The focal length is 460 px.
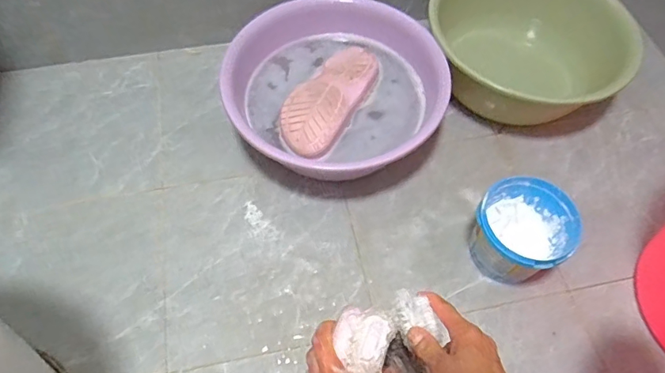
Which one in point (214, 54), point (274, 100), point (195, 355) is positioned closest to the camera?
point (195, 355)

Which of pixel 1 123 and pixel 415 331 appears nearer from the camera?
pixel 415 331

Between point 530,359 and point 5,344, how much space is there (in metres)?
0.632

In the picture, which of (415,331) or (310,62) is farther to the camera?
(310,62)

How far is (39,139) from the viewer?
0.810 m

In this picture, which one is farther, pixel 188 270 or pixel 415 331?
pixel 188 270

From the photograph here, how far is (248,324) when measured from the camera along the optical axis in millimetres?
668

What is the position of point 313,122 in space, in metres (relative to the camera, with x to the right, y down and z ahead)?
(-0.030, -0.100, 0.713)

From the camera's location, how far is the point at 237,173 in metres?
0.789

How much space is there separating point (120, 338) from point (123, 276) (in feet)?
0.297

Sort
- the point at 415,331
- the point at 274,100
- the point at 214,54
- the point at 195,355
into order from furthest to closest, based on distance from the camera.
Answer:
the point at 214,54, the point at 274,100, the point at 195,355, the point at 415,331

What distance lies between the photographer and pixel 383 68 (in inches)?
32.14

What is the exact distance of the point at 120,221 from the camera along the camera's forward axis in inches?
29.32

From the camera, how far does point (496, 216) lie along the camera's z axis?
709 mm

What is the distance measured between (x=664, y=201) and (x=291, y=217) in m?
0.620

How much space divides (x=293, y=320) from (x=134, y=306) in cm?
23.2

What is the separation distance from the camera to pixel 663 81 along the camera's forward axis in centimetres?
89.1

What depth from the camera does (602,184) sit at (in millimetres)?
776

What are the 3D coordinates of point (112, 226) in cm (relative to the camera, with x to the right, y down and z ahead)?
(-35.2, 6.4, 74.0)

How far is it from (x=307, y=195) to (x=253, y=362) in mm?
272

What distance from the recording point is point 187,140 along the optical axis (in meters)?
0.821

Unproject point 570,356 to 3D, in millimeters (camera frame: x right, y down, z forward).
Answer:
(336, 240, 651)

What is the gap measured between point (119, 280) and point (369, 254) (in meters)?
0.377
